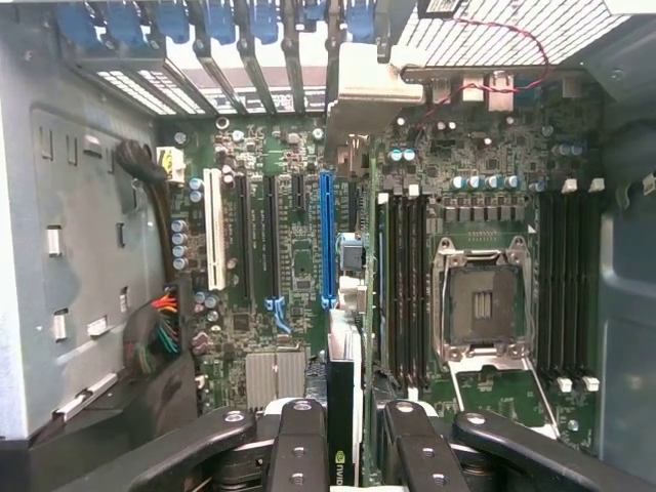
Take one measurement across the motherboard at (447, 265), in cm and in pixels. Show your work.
Real span ~ 31.8 cm
Opposite edges: (176, 268), (598, 264)
Apparent span = sqrt((598 - 176)**2 + (268 - 264)**2) = 422 px
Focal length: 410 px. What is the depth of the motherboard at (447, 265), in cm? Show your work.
Distance from the camera = focal length * real span / apparent span = 410 * 31.8 / 422 = 30.9 cm
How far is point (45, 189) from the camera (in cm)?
17.5
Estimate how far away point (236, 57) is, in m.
0.19
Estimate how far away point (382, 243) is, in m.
0.28
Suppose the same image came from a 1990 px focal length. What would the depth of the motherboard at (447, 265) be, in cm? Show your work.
Distance from the camera = focal length * real span / apparent span = 1990 * 31.8 / 422 = 150.0 cm
